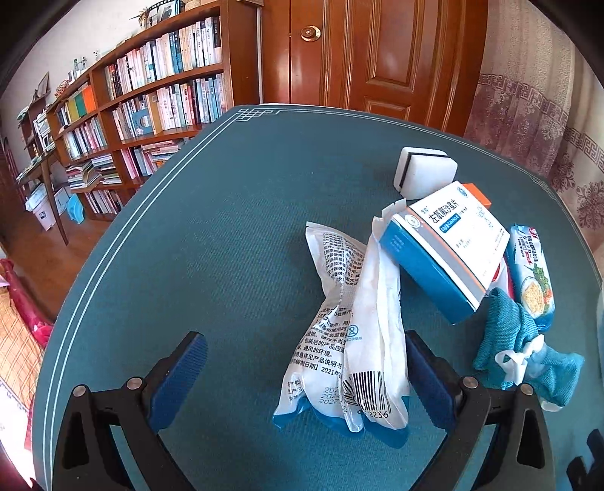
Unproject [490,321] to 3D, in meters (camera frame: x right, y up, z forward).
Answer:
(0.119, -0.036, 0.110)

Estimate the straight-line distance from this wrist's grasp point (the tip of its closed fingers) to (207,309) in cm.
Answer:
6.3

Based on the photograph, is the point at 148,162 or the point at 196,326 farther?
the point at 148,162

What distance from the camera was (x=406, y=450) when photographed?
88 mm

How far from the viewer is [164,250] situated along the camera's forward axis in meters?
0.17

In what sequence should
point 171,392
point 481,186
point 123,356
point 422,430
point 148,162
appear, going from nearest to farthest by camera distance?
point 171,392 → point 422,430 → point 123,356 → point 481,186 → point 148,162

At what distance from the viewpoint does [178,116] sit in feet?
2.40

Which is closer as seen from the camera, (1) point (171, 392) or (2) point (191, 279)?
(1) point (171, 392)

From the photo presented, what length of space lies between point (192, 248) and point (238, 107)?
384 mm

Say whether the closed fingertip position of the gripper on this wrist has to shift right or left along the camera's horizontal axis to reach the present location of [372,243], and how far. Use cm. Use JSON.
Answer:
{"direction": "right", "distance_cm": 3.6}

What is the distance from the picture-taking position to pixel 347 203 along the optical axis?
7.91 inches

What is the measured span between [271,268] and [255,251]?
2.0 cm

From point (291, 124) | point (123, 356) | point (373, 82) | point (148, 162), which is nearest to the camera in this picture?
point (123, 356)

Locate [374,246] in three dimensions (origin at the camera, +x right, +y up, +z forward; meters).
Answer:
(0.036, 0.010, 0.116)

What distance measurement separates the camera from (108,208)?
3.844 ft

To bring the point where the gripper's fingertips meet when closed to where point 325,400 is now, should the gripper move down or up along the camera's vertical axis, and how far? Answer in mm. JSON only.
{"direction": "down", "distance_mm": 22}

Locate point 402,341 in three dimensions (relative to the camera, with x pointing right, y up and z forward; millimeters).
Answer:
(44, -34, 92)

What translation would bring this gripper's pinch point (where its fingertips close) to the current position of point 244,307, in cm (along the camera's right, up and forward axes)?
(-3.7, 0.8, 1.2)

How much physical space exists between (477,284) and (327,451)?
113 millimetres

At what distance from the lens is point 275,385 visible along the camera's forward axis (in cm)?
11.4

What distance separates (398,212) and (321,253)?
2.01 inches

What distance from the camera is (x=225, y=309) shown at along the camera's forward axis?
0.14 meters

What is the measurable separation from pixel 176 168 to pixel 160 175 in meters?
0.02

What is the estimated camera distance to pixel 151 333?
0.418 ft

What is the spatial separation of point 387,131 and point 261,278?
0.32m

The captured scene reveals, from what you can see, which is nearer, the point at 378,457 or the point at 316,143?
the point at 378,457

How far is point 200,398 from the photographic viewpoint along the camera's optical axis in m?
0.11
